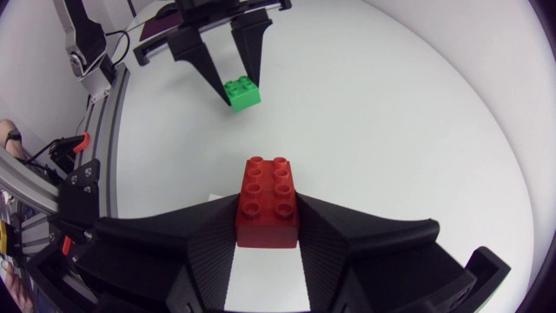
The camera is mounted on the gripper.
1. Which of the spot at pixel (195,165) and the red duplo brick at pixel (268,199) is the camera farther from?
the spot at pixel (195,165)
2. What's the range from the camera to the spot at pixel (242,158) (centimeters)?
approximately 24.4 centimeters
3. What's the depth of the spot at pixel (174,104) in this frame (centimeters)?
approximately 29.9 centimeters
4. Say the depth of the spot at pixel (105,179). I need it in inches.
approximately 7.9 inches
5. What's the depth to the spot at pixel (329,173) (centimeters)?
approximately 22.9 centimeters
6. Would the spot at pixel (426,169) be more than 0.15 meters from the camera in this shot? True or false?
true
